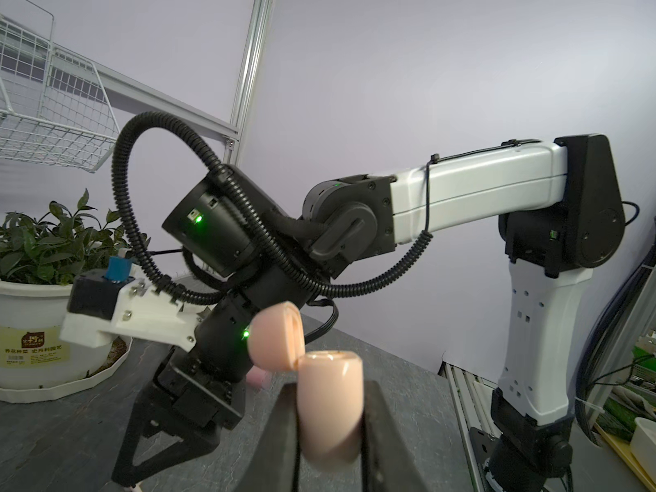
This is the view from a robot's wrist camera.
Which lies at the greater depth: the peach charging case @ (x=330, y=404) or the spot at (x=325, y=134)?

The spot at (x=325, y=134)

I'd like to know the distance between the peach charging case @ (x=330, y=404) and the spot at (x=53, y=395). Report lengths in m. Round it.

0.44 m

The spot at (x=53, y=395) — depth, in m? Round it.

0.33 m

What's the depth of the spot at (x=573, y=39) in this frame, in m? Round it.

0.59 m

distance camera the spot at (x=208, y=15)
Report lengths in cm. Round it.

60 cm

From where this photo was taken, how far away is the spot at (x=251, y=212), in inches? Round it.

7 in

